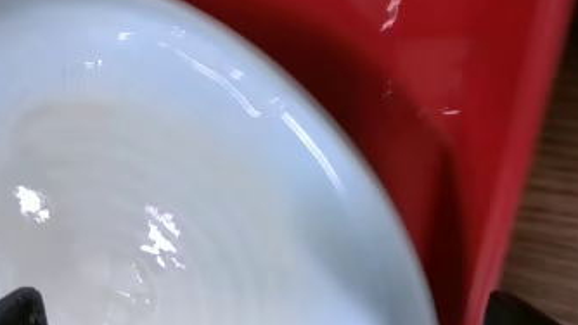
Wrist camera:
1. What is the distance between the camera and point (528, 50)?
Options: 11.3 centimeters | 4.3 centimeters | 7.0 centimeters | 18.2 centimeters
11.3 centimeters
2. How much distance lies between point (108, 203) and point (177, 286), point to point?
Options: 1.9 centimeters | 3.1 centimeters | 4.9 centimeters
3.1 centimeters
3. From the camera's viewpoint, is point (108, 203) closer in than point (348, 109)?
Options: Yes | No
No
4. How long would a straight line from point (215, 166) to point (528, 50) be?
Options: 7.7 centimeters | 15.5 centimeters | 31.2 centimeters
7.7 centimeters
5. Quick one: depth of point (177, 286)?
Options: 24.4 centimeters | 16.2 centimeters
16.2 centimeters
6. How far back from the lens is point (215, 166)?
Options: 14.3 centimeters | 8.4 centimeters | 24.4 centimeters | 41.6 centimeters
14.3 centimeters
